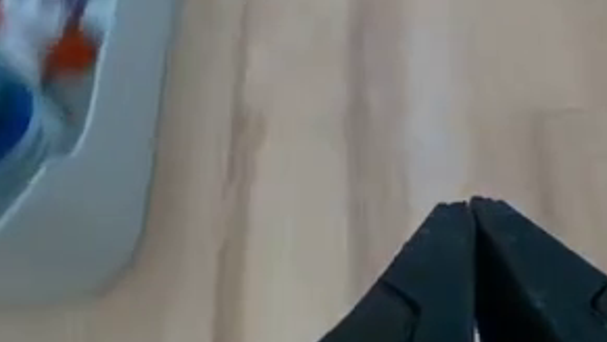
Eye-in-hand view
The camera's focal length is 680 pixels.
- the tray wall near (44,263) depth value: 22.3 cm.
- real distance the tray wall near (44,263) to the point at (574,313): 18.9 cm.
- the point at (180,290) depth (from camera): 25.6 cm.
- the point at (357,46) z distance from camera: 27.8 cm.
